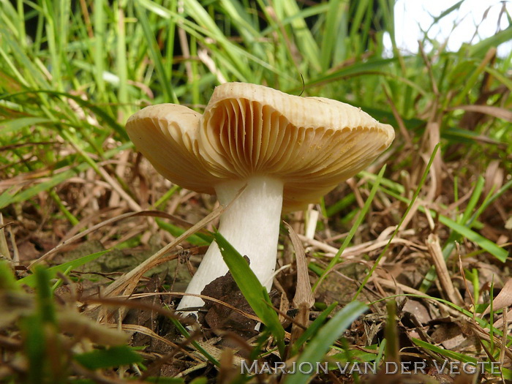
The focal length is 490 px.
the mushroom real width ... 2.2 inches
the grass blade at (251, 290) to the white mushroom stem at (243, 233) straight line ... 1.3 inches
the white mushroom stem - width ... 0.7 inches
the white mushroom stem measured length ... 1.6 inches
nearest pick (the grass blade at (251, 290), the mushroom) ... The grass blade
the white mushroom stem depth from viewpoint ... 5.1 inches
